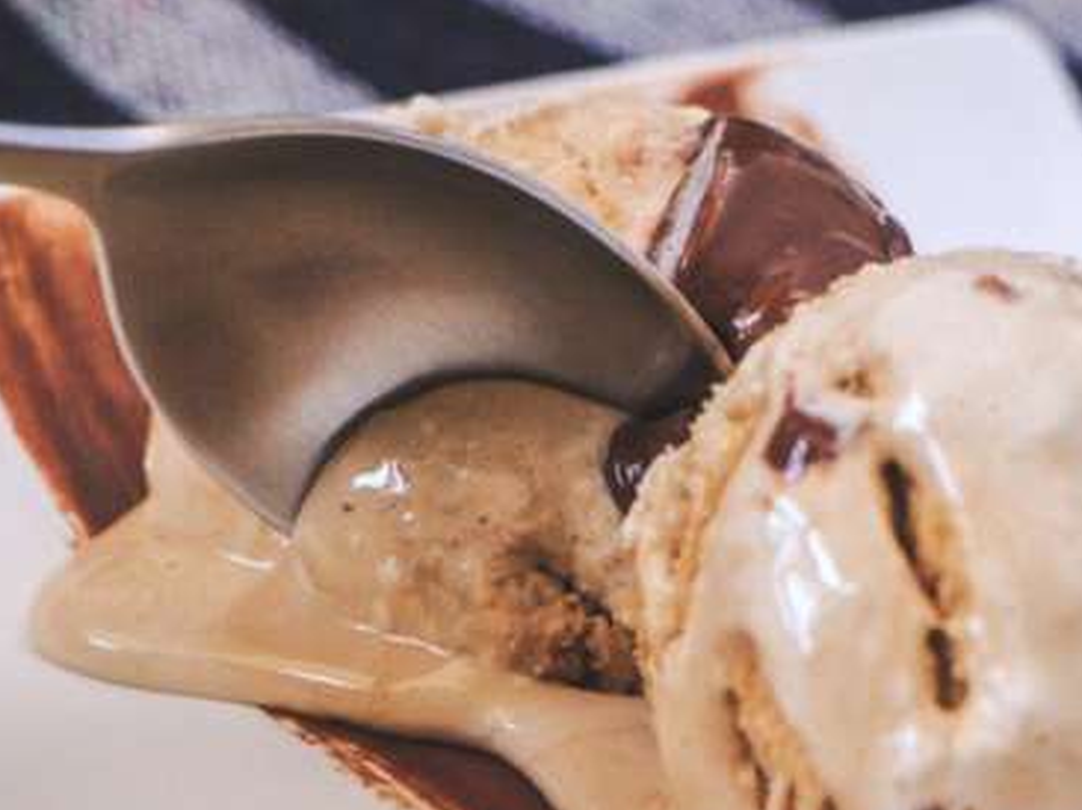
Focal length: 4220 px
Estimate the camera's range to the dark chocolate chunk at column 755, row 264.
324 millimetres
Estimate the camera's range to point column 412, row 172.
314 millimetres
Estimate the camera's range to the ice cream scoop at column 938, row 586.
290 millimetres
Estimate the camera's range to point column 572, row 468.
320 millimetres
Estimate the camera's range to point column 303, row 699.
307 millimetres
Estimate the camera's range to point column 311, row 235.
315 millimetres
